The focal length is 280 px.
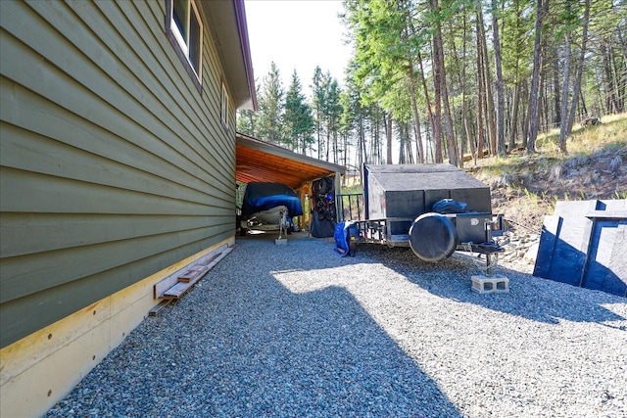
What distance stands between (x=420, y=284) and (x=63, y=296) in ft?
12.2

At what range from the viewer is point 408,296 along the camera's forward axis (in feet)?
11.1

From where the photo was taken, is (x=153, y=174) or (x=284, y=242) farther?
(x=284, y=242)

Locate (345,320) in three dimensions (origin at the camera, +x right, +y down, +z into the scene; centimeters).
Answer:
(31, 109, 270)

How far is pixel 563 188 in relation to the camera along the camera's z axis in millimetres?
7648

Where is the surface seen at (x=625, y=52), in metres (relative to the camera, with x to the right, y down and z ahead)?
(17.40, -8.74, 15.41)

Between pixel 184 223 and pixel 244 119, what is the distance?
29.1 meters

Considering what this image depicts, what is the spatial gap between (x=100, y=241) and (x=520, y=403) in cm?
270

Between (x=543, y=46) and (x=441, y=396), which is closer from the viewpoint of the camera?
(x=441, y=396)

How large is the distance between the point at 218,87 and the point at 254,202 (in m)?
4.20

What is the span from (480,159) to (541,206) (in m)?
7.22

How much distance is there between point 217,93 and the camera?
5887 mm

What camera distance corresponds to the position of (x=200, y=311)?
9.34 ft

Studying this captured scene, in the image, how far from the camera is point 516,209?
24.6 ft

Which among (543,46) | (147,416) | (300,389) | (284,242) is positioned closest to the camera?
(147,416)

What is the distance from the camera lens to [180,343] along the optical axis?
7.21 feet

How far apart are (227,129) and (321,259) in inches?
157

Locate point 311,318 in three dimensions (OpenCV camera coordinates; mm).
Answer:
(-24, 1088, 2740)

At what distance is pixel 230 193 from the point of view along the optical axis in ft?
24.9

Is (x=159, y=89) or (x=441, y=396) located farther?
(x=159, y=89)

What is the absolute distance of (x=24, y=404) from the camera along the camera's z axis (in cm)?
127

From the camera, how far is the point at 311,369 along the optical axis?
190 centimetres

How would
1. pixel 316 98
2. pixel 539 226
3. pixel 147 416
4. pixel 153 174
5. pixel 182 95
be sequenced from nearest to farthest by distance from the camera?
pixel 147 416, pixel 153 174, pixel 182 95, pixel 539 226, pixel 316 98
